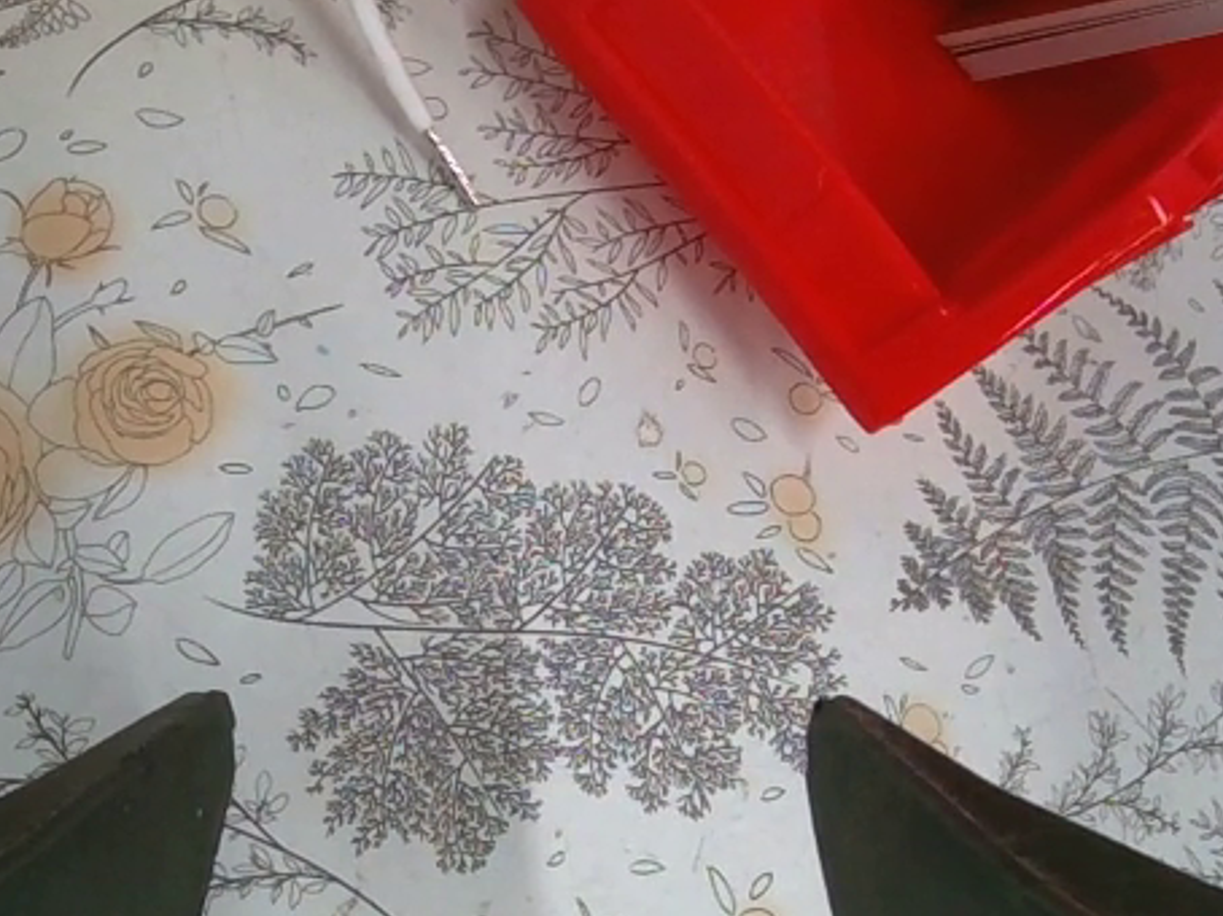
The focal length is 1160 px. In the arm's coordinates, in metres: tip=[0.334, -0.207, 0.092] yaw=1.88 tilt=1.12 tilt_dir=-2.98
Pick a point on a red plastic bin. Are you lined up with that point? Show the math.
Red plastic bin: pixel (917, 198)
Where the gripper would land if lowered vertically: (402, 761)
Error right in the picture ≈ 0.124 m
Error up in the picture ≈ 0.142 m
Picture right, in the arm's axes = (cos(yaw), sin(yaw)) = (cos(1.88), sin(1.88)) = (-0.304, 0.953)
Picture up, in the arm's axes = (-sin(yaw), cos(yaw)) = (-0.953, -0.304)
Move = error right * picture right + error up * picture up = 0.124 * (-0.304, 0.953) + 0.142 * (-0.953, -0.304) = (-0.173, 0.075) m
Target = tip + move = (0.334, -0.207) + (-0.173, 0.075) = (0.161, -0.132) m
Distance to move = sqrt((-0.173)^2 + 0.075^2) = 0.189 m
Lined up (within 0.02 m)? 0.189 >= 0.02, so no
